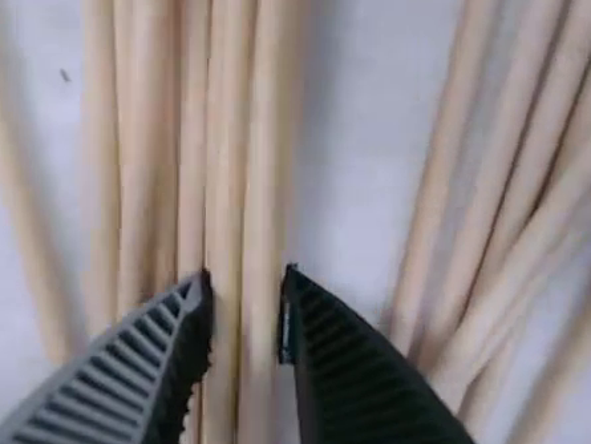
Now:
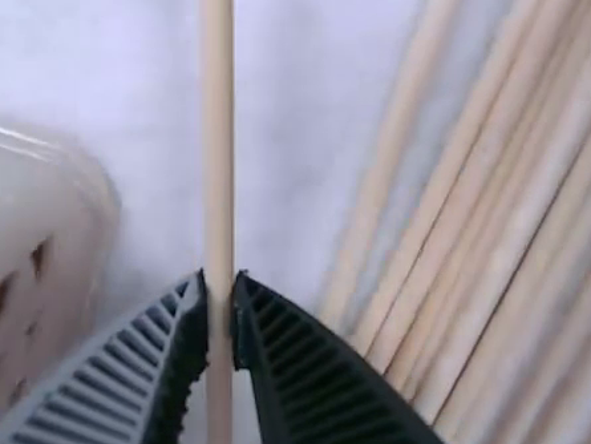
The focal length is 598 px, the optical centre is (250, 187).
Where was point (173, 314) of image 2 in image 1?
on the gripper
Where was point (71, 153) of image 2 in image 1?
out of view
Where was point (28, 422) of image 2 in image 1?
on the gripper
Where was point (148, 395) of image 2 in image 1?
on the gripper
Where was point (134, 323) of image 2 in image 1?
on the gripper
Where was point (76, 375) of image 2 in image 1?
on the gripper
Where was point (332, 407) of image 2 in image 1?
on the gripper
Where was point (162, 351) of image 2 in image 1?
on the gripper
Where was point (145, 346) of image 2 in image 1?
on the gripper
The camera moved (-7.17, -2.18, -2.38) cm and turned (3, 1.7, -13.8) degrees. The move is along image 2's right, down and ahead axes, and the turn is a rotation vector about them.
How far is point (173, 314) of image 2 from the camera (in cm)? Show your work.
Match in image 1: it moves with the camera, so can't triangulate
Depth ≈ 11.8 cm
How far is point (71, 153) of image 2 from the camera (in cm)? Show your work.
Match in image 1: out of view, so can't triangulate
Depth ≈ 14.3 cm
